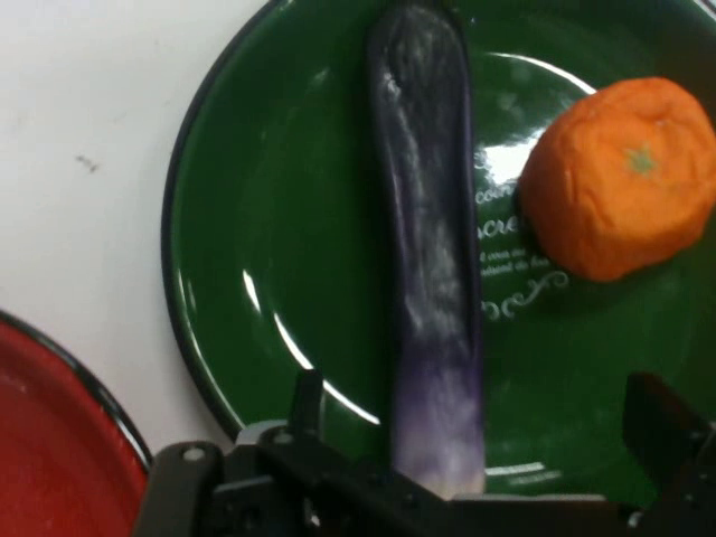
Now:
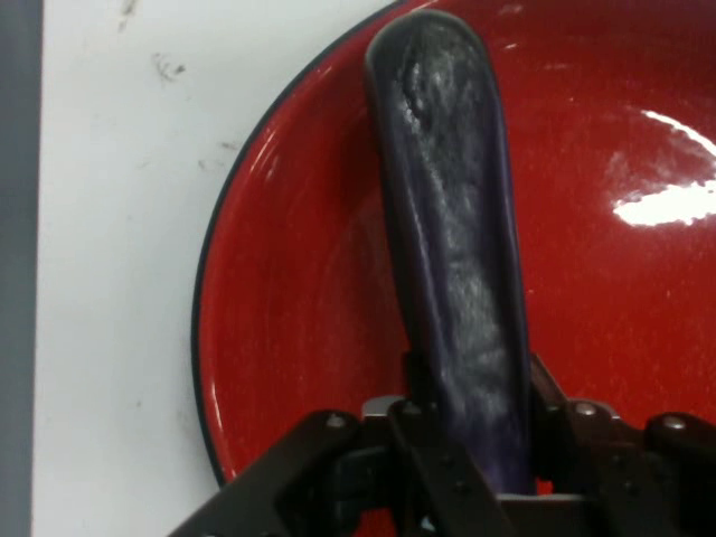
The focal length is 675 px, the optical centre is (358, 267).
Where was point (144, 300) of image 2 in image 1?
out of view
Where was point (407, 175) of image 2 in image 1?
moved
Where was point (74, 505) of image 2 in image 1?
out of view
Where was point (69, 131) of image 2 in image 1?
out of view
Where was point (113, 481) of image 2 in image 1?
out of view
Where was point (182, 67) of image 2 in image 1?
out of view
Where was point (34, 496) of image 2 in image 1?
out of view
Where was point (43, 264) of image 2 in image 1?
out of view
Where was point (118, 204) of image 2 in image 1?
out of view
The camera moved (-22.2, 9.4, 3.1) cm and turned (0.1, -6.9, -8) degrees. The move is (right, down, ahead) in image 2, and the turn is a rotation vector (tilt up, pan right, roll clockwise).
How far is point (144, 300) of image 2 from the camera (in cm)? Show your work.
Same point in image 1: out of view, so can't triangulate
Depth by eye ≈ 26.2 cm
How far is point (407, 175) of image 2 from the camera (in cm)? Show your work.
Same point in image 1: it moved, so can't triangulate
Depth by eye ≈ 16.4 cm
